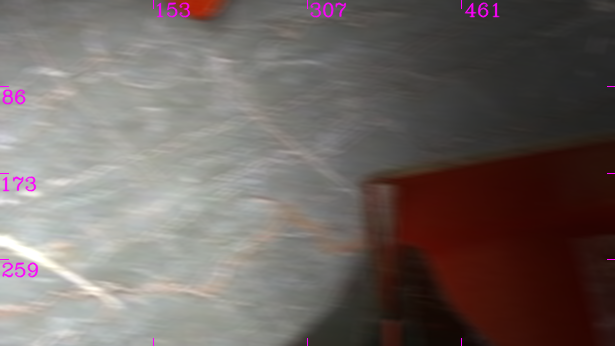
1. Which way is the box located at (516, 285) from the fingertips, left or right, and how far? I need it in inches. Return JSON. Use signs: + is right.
{"right_in": 1.5}
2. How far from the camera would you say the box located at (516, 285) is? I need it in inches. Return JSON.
{"result_in": 8.4}
